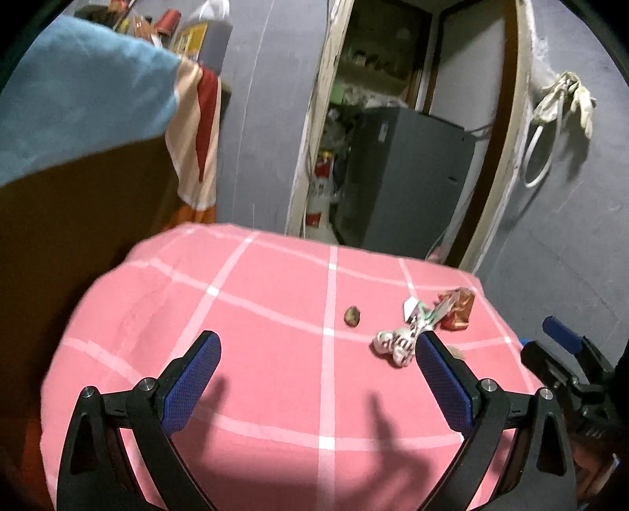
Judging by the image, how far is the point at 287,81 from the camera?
0.467 m

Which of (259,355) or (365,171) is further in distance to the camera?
(365,171)

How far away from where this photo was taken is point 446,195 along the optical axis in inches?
41.73

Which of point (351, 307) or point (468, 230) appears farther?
point (468, 230)

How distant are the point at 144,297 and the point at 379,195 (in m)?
1.018

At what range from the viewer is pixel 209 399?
0.119 metres

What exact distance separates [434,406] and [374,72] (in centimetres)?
205.8

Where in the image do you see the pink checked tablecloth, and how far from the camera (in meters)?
(274,353), 0.166 meters

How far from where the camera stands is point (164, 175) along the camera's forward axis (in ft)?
0.927

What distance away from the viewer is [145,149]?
20.8 cm

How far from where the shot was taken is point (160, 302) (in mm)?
157

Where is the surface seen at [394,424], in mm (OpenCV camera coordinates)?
(53, 108, 131)

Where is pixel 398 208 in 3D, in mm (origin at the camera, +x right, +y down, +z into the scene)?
(386, -263, 1068)

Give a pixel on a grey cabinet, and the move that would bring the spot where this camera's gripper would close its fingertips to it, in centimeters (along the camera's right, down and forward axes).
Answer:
(400, 177), offset (37.9, -42.7, 85.1)

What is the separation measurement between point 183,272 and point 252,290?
0.221 ft

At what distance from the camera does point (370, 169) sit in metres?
1.095

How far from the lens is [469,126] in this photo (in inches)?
38.37

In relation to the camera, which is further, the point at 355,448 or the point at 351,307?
the point at 351,307

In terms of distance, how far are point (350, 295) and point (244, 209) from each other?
0.493 meters

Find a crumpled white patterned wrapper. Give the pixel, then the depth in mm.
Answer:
(393, 344), 178 mm
